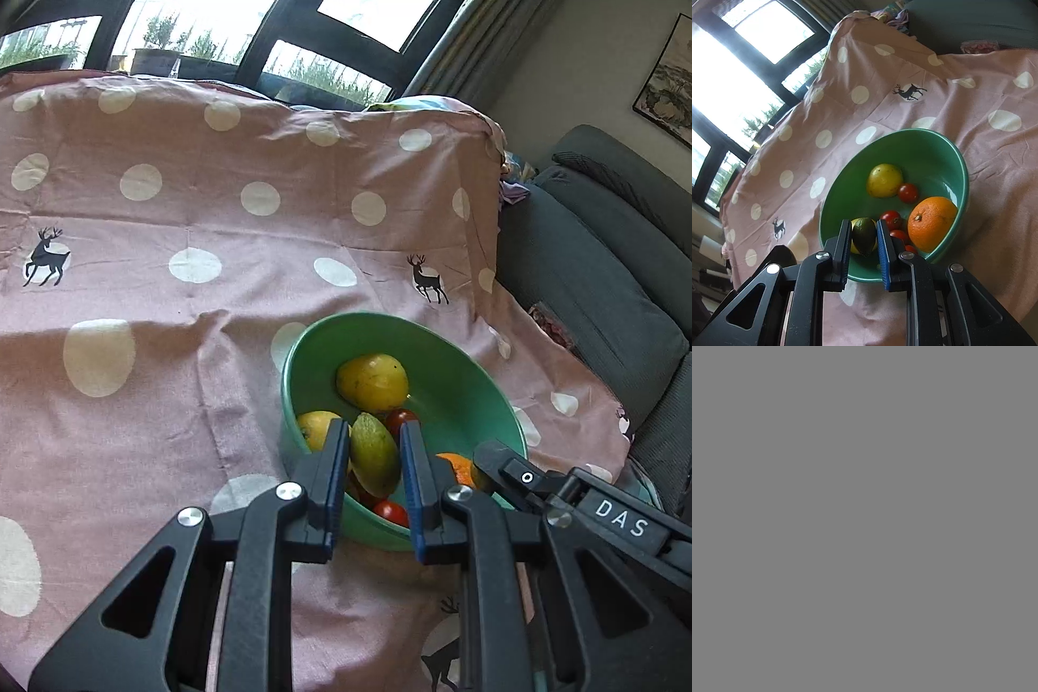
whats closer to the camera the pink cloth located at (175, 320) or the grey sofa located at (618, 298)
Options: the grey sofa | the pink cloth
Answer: the pink cloth
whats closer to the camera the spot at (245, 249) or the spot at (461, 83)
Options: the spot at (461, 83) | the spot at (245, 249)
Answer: the spot at (245, 249)
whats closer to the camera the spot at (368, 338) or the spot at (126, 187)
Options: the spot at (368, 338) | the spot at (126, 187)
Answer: the spot at (368, 338)
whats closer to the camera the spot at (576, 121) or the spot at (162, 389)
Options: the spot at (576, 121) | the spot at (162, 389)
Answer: the spot at (162, 389)
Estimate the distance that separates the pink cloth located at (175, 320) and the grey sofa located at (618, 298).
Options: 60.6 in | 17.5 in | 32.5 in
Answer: 32.5 in
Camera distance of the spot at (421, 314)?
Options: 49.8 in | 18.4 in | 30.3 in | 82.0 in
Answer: 18.4 in
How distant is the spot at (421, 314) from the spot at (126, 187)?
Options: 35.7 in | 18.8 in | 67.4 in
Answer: 18.8 in
